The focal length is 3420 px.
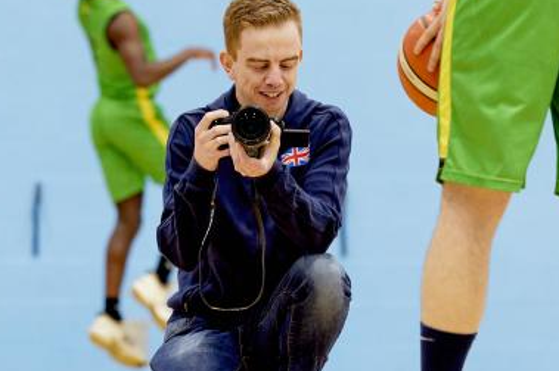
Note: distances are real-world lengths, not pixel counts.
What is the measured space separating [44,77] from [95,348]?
1275 mm

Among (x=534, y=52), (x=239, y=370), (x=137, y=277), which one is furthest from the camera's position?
(x=137, y=277)

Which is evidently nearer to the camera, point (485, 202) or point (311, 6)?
point (485, 202)

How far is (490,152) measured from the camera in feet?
18.7

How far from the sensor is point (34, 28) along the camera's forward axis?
51.5 ft

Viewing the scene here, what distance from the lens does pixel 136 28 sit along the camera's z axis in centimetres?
1468

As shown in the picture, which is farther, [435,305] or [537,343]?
[537,343]

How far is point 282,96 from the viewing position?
6668mm

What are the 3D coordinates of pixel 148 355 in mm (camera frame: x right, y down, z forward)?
(-576, 747, 14979)

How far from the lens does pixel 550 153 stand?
51.0 feet

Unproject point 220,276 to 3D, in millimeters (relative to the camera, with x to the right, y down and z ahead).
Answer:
(-117, 179, 6756)

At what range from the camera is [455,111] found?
19.0 feet

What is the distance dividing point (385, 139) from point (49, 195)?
155 centimetres

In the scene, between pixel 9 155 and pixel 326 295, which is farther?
pixel 9 155

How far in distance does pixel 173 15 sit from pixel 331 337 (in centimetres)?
905

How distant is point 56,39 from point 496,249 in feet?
7.33

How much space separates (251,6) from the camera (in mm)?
6578

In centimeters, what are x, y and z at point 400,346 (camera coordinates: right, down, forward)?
(54, 72, 1532)

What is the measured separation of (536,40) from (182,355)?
1.32 metres

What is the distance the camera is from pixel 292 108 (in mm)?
6872

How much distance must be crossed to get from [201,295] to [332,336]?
0.31 metres

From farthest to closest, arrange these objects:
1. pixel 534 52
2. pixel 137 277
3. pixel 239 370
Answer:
1. pixel 137 277
2. pixel 239 370
3. pixel 534 52

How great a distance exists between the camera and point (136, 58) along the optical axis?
14.7m
